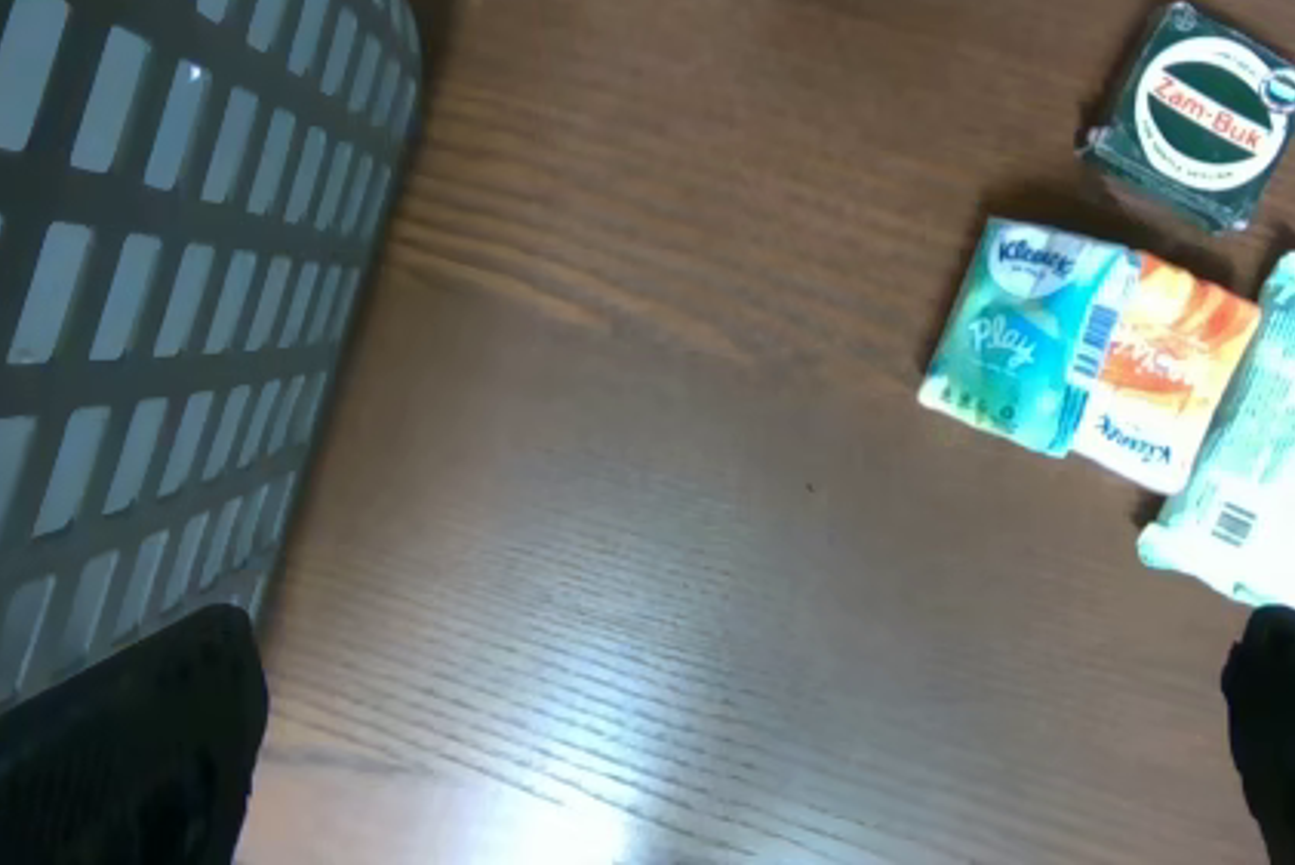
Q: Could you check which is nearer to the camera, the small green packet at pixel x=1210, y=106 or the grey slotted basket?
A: grey slotted basket
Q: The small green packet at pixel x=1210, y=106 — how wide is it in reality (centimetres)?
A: 6.3
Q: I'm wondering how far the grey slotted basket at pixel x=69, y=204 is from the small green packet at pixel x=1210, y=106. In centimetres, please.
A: 34.8
